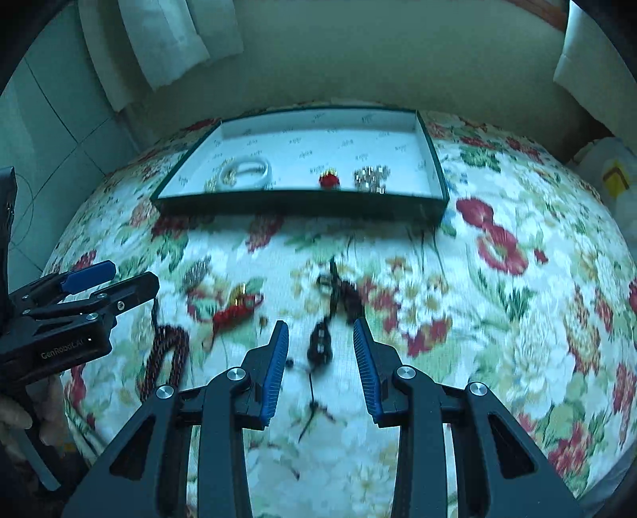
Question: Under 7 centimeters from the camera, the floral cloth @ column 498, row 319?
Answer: No.

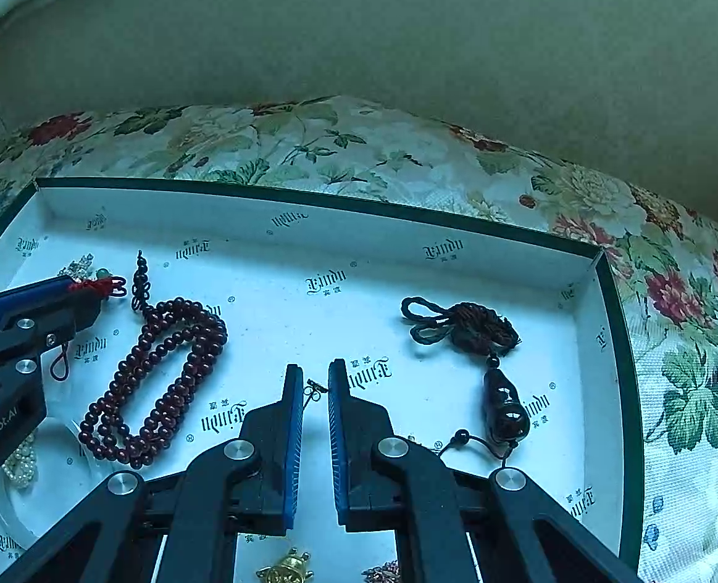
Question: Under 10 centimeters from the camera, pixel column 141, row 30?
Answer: No.

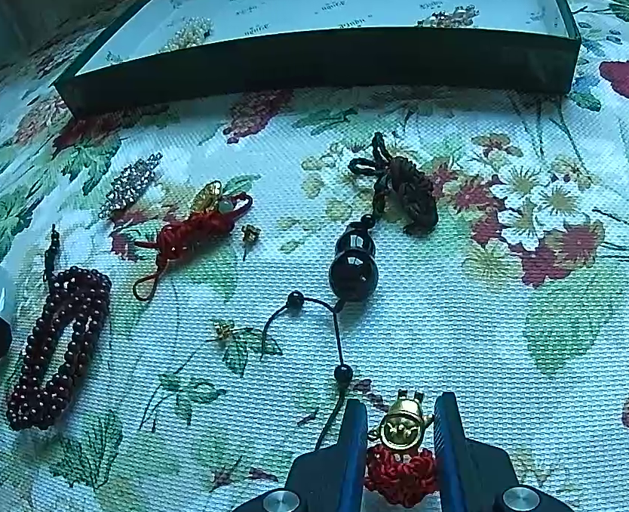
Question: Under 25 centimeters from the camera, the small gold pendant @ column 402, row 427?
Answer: Yes.

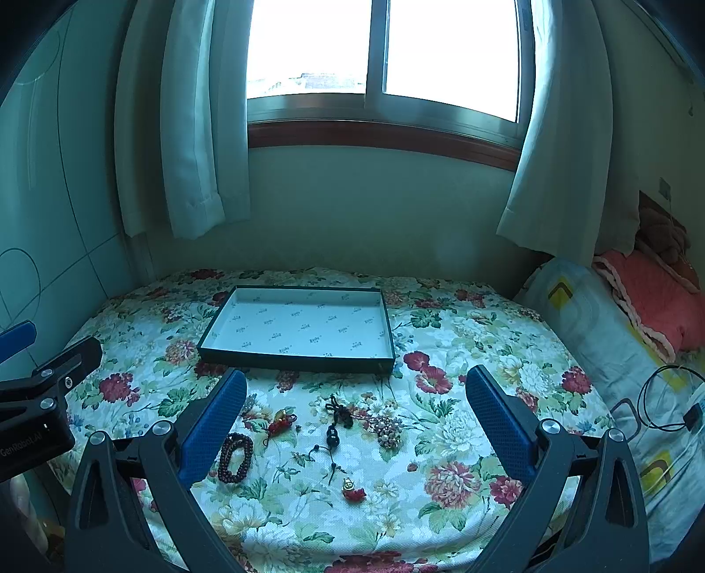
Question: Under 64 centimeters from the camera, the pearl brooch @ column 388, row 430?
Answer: Yes.

